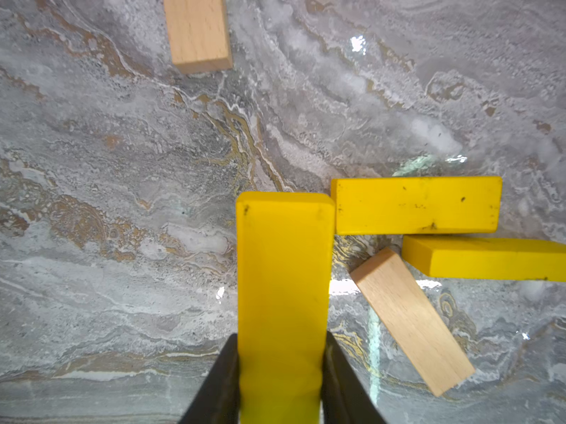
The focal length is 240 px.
Work out which of point (x=186, y=375) and point (x=164, y=139) is closer to the camera. Answer: Point (x=164, y=139).
Estimate depth: point (x=447, y=233). [centimeters] Round it. Write numbers in words. Answer: Fifteen centimetres.
Could you tell me how far apart point (x=172, y=53) and point (x=481, y=342) really are? [centimeters] Round it. Write numbers in words. Answer: Twenty-five centimetres.
I'm trying to tell which is farther from the camera, point (x=216, y=248) or point (x=298, y=333). Answer: Point (x=216, y=248).
is the camera less than 19 centimetres away from point (x=172, y=53)
Answer yes or no. Answer: Yes.
